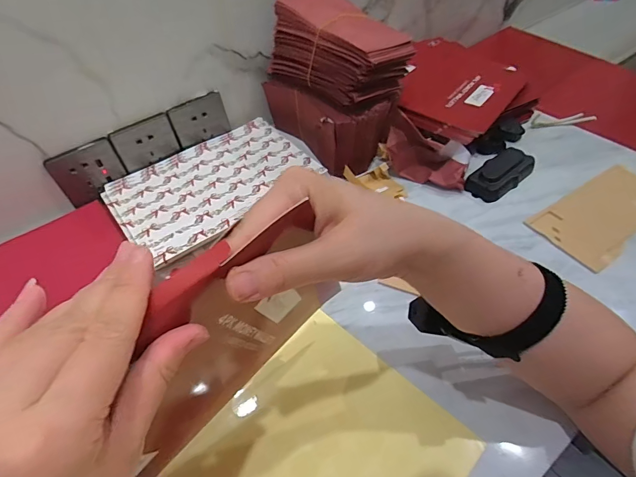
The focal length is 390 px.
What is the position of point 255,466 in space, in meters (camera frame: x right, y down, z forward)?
(-0.054, 0.198, 0.343)

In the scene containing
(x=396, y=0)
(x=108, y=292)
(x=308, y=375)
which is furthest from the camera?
(x=396, y=0)

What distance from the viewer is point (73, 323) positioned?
16.4 cm

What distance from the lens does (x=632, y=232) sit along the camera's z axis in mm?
483

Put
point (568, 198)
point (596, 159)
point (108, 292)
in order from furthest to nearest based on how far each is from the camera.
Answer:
point (596, 159) > point (568, 198) > point (108, 292)

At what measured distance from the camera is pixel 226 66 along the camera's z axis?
0.585 m

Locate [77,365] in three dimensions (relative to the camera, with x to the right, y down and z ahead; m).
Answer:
(-0.090, 0.048, 0.149)

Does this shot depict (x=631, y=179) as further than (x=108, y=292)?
Yes

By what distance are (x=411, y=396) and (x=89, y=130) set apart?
0.512 m

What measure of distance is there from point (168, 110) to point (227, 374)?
38.8 cm

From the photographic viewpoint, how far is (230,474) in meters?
0.340

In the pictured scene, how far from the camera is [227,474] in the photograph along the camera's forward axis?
0.340 metres

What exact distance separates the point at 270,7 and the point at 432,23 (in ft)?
1.298

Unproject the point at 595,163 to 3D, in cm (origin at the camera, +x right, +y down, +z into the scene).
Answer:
(40.0, -10.9, 56.3)

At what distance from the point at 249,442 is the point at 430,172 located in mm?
412

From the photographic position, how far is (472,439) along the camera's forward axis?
34.5 centimetres

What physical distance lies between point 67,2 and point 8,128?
0.164 metres

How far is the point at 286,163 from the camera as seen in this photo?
22.40 inches

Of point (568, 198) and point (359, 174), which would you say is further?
point (359, 174)

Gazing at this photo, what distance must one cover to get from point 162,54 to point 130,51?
1.56 inches

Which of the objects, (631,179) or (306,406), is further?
(631,179)

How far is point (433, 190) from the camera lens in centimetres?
54.8

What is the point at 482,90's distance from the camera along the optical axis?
630 millimetres
